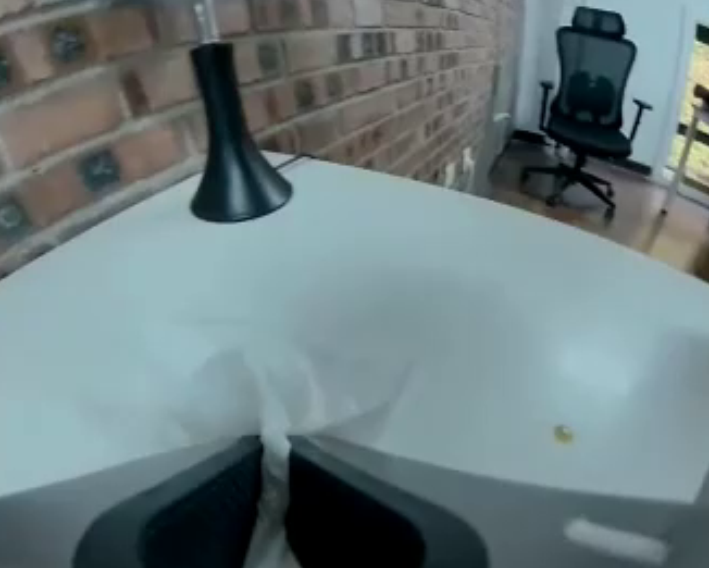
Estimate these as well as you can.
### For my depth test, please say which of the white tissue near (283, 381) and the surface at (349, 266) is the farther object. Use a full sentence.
Checking the white tissue near (283, 381) against the surface at (349, 266), the farther from the camera turns out to be the surface at (349, 266).

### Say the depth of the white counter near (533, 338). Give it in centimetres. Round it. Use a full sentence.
The range from the camera to the white counter near (533, 338) is 18 centimeters.

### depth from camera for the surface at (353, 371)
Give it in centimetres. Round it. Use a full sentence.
Looking through the camera, the surface at (353, 371) is about 16 centimeters away.

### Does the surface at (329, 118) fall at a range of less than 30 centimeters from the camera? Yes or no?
No

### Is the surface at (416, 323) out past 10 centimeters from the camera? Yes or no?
Yes

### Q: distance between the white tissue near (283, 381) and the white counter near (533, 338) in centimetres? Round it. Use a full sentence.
A straight line from the white tissue near (283, 381) to the white counter near (533, 338) would be 13 centimeters long.

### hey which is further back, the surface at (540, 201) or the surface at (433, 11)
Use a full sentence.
Of the pair the surface at (540, 201) and the surface at (433, 11), the one farther out is the surface at (540, 201).

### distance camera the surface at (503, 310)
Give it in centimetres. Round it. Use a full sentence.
The surface at (503, 310) is at a depth of 19 centimeters.

